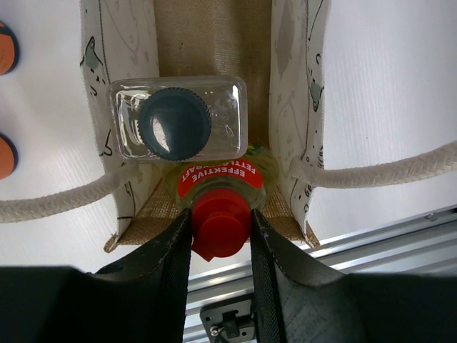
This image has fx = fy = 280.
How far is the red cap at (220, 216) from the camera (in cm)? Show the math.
True size ≈ 3.4 cm
Endpoints: (220, 188), (222, 256)
Size in pixels = √((222 - 220)² + (256 - 188)²) = 68 px
Depth = focal length × true size / size in pixels = 280 × 3.4 / 68 = 14.0 cm
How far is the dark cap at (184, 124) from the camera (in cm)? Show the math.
True size ≈ 3.4 cm
Endpoints: (138, 124), (211, 124)
Size in pixels = 211 - 138 = 73 px
Depth = focal length × true size / size in pixels = 280 × 3.4 / 73 = 13.0 cm
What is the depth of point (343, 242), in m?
0.370
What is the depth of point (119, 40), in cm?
18.7
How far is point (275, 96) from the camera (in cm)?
26.8
